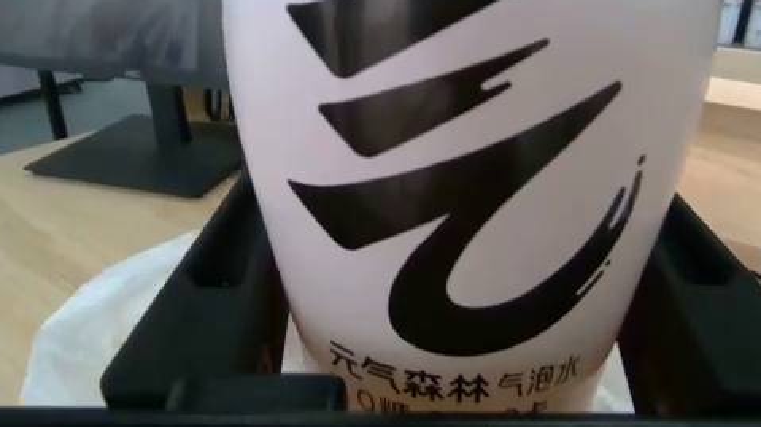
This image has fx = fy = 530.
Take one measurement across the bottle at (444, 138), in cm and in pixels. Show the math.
True size ≈ 5.8 cm
Edges: (242, 138), (688, 138)
Size in the image = 688 - 242 = 446 px
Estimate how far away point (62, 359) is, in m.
0.246
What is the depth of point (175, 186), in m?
0.536
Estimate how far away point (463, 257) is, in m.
0.066
